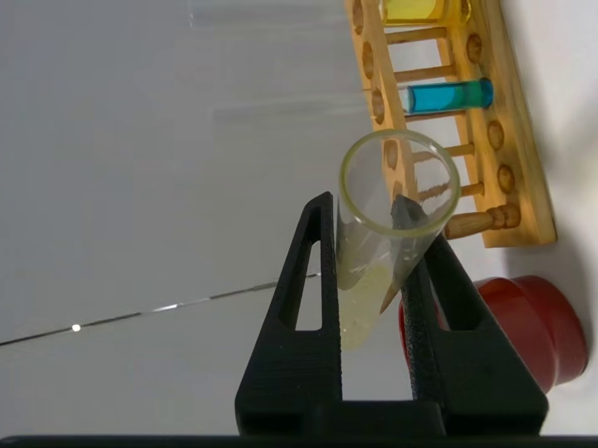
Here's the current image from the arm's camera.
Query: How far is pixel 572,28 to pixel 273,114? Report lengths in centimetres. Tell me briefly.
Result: Around 30.9cm, point to point.
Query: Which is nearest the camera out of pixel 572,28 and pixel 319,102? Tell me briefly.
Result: Pixel 572,28 is closer to the camera.
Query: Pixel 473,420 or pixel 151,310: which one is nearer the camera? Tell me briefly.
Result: Should be pixel 473,420.
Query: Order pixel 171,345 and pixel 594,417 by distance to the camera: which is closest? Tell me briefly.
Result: It's pixel 594,417.
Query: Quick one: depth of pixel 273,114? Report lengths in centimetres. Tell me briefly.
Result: Maybe 45.0cm.
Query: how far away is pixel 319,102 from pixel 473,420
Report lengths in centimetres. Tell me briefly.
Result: About 42.3cm, straight-line.
